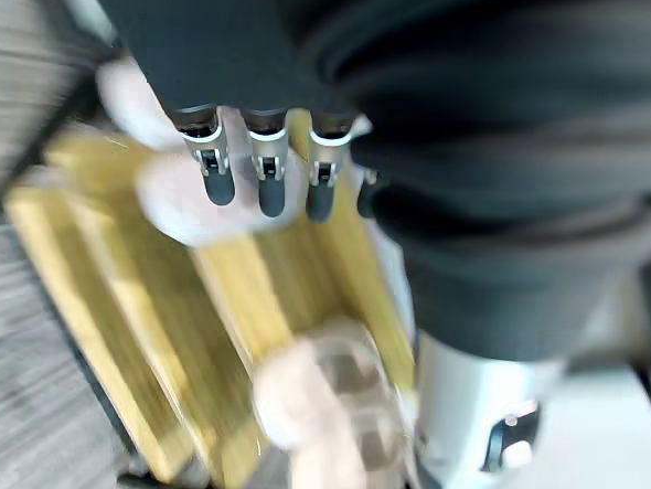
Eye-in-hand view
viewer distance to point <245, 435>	0.52 metres
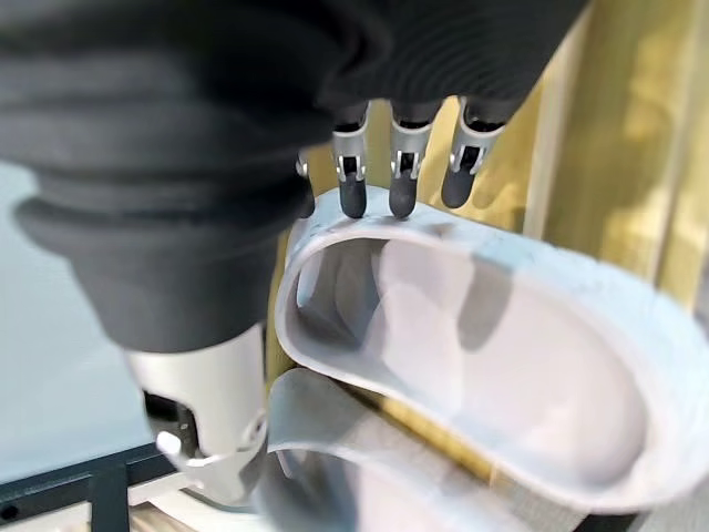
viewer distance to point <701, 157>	0.24 metres
